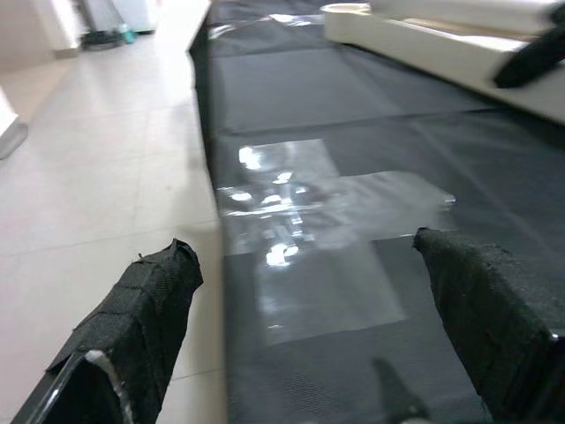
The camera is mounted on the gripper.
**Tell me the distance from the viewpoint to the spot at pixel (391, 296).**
The camera is 15.4 centimetres from the spot at pixel (391, 296).

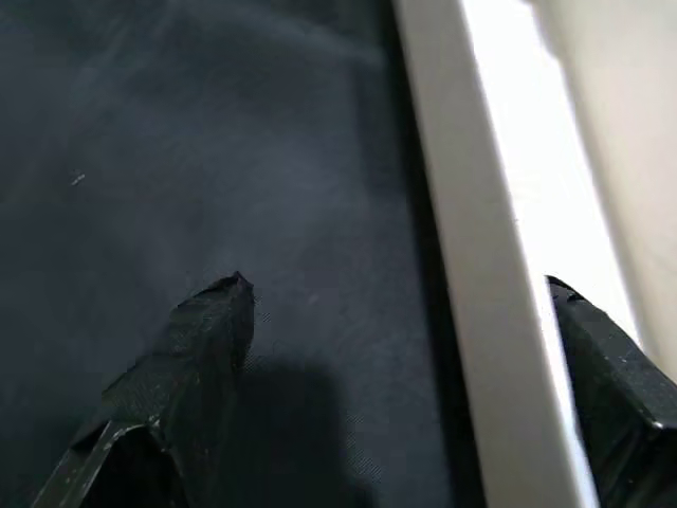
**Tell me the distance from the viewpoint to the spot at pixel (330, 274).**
The camera is 14.5 centimetres from the spot at pixel (330, 274).

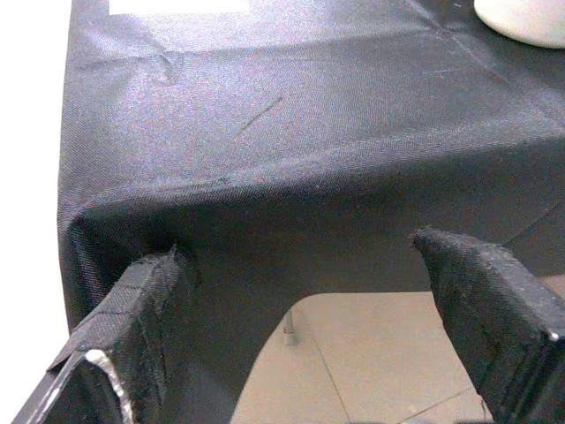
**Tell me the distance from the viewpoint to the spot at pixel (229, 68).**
The camera is 14.1 centimetres from the spot at pixel (229, 68).

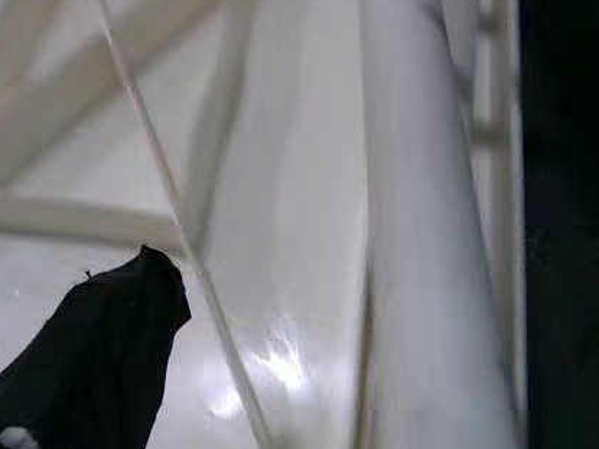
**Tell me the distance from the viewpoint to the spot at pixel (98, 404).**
The camera is 7.2 centimetres from the spot at pixel (98, 404).

